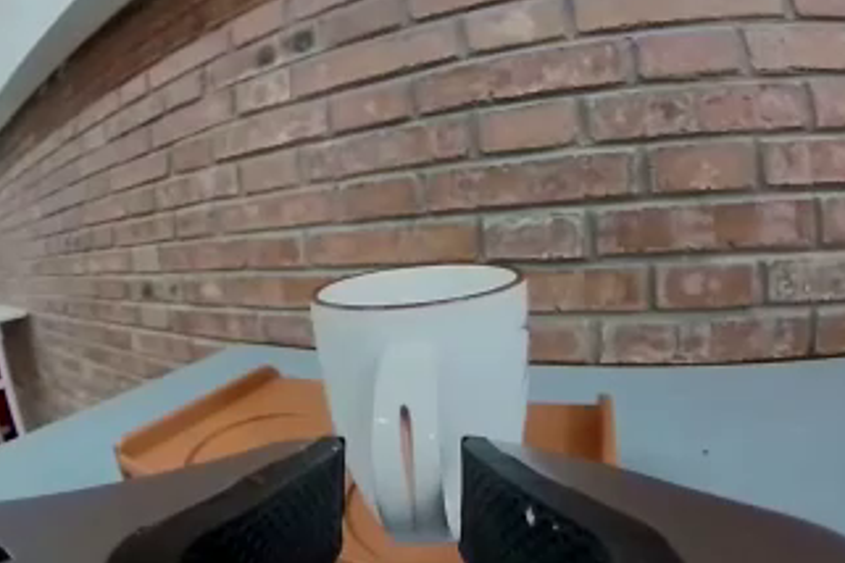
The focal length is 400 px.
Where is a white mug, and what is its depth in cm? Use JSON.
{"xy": [422, 348], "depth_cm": 10.9}
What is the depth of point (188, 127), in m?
0.63
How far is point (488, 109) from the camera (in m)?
0.41
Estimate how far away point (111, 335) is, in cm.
84.6
